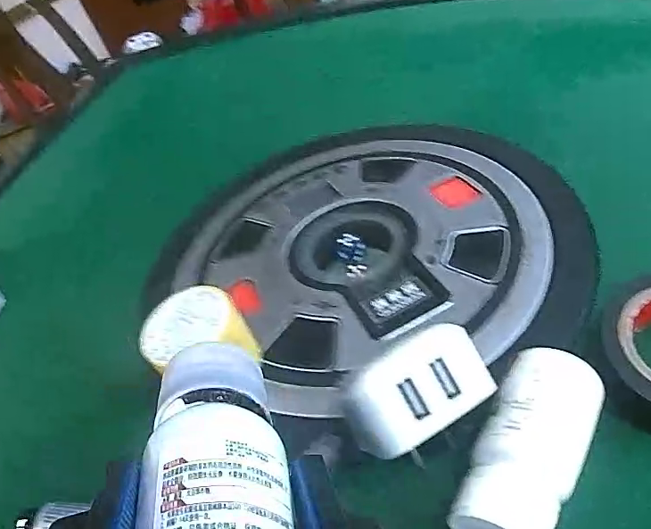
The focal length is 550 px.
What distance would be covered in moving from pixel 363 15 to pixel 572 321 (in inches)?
17.63

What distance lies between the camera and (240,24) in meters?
0.637

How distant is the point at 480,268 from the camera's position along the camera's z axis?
0.760 feet

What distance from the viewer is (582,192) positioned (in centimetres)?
25.3

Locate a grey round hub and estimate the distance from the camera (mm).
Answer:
(366, 259), 256 mm

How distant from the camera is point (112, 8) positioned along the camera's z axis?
2.234 metres

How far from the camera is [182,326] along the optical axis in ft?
0.674

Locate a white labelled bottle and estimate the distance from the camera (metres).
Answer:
(218, 517), 0.084 metres

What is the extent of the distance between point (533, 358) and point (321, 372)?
8.8cm

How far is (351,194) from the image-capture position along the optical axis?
29.7 cm

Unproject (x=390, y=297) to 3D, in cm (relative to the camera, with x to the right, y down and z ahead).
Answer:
(2.8, 1.4, 23.3)

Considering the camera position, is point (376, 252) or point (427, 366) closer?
point (427, 366)

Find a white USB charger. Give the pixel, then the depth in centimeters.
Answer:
(424, 392), 14.4 centimeters

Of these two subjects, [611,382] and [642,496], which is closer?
[642,496]

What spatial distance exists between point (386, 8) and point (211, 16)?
1.572m

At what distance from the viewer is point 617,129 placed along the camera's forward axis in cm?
28.4

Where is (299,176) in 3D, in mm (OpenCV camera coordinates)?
(-15, -53, 327)

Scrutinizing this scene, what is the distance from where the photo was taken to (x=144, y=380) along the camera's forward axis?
0.778ft

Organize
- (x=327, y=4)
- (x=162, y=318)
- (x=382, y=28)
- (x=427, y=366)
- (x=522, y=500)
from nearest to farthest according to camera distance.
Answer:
(x=522, y=500) < (x=427, y=366) < (x=162, y=318) < (x=382, y=28) < (x=327, y=4)

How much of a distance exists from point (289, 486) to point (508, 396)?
0.076m
